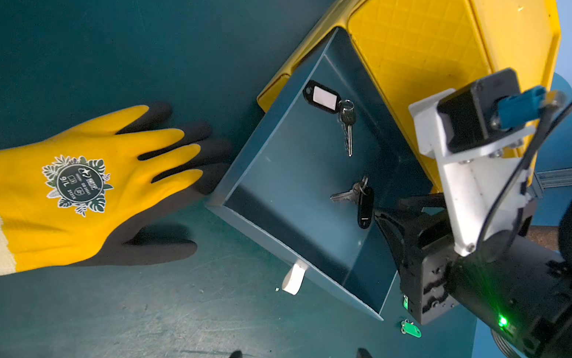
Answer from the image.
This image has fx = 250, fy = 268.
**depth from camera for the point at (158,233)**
About 24.4 cm.

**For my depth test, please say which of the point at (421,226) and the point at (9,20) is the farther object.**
The point at (9,20), by depth.

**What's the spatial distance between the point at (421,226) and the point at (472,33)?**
approx 11.6 cm

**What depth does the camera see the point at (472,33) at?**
The camera is 15.3 cm from the point at (472,33).

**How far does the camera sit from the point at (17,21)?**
I'd say 21.4 cm.

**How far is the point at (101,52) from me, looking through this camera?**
Somewhere near 23.9 cm.

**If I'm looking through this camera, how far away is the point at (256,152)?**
It's 17.7 cm away.

